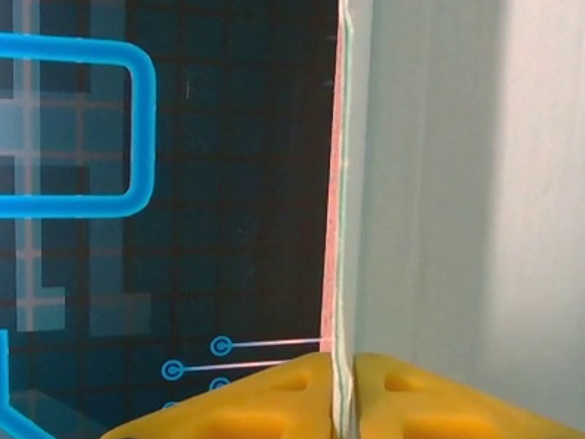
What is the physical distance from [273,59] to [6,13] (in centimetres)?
19.1

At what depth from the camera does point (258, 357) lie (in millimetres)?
502

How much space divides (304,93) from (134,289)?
206 millimetres

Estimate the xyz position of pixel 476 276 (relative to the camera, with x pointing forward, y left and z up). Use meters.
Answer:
(0.110, -0.036, -0.011)

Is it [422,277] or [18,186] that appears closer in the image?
[422,277]

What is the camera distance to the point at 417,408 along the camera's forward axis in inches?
2.84

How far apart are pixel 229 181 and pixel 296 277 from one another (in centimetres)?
10.1

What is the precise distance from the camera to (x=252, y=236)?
47.8 cm

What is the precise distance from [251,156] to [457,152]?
364 millimetres

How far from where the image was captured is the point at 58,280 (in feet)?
1.50

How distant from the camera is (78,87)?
1.399 feet

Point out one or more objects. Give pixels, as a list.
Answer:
- box panel [575,187]

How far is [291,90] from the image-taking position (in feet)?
1.50

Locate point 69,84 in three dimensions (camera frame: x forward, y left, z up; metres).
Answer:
(0.425, 0.162, 0.099)

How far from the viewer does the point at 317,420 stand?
71mm

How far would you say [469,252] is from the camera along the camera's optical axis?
10.9cm

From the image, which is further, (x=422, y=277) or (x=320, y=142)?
(x=320, y=142)

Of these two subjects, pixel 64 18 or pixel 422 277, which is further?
pixel 64 18
